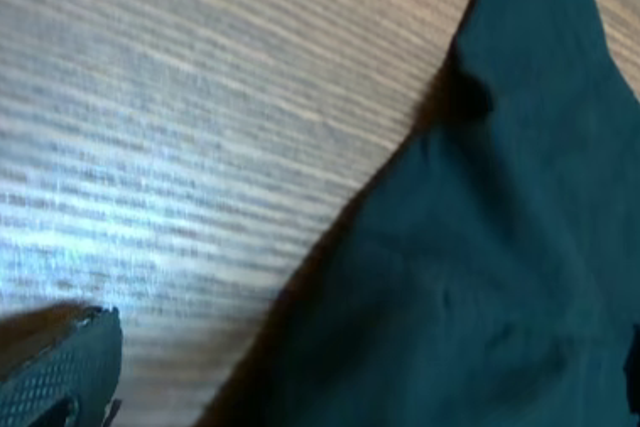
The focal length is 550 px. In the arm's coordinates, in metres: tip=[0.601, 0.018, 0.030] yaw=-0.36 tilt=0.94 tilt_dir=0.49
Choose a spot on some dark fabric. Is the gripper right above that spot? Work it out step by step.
Dark fabric: pixel (495, 274)
Going straight down, the gripper lands at: (261, 320)
Gap right in the image ≈ 0.077 m
Gap up in the image ≈ 0.010 m
Image right, in the arm's axes = (cos(yaw), sin(yaw)) = (cos(-0.36), sin(-0.36)) = (0.936, -0.352)
Image up, in the arm's axes = (-sin(yaw), cos(yaw)) = (0.352, 0.936)
Move = gap right × image right + gap up × image up = 0.077 × (0.936, -0.352) + 0.010 × (0.352, 0.936) = (0.076, -0.018) m
Target = tip + move = (0.601, 0.018) + (0.076, -0.018) = (0.677, 0.000) m
Length of the move = √(0.076² + (-0.018)²) = 0.078 m
Lined up (within 0.02 m)? 0.078 ≥ 0.02, so no
